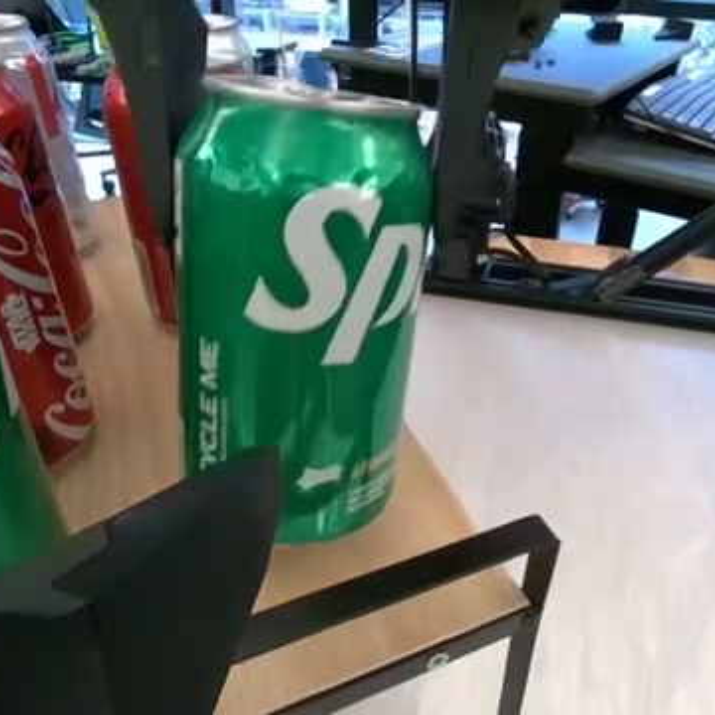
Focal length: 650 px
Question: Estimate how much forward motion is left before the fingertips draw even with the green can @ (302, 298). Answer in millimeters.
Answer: 52

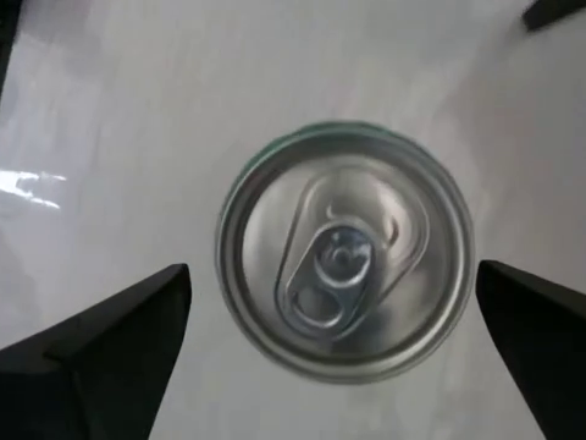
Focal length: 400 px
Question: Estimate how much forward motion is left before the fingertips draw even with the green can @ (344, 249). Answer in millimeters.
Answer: 95

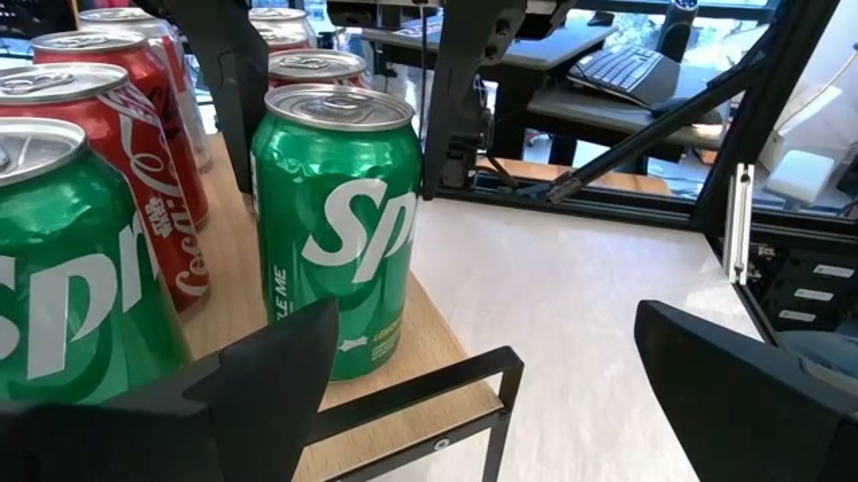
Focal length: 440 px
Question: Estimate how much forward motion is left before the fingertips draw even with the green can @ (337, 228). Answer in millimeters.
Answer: 50

